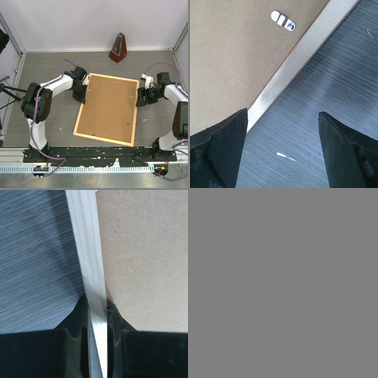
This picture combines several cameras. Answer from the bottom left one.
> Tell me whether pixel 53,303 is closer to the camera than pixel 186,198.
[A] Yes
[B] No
[B]
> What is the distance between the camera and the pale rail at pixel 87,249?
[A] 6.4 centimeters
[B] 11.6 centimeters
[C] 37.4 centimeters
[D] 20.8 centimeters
[B]
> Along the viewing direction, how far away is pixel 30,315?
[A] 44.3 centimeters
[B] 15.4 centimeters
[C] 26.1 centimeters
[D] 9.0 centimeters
[B]
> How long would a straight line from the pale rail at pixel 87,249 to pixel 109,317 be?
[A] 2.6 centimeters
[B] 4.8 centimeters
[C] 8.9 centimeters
[B]
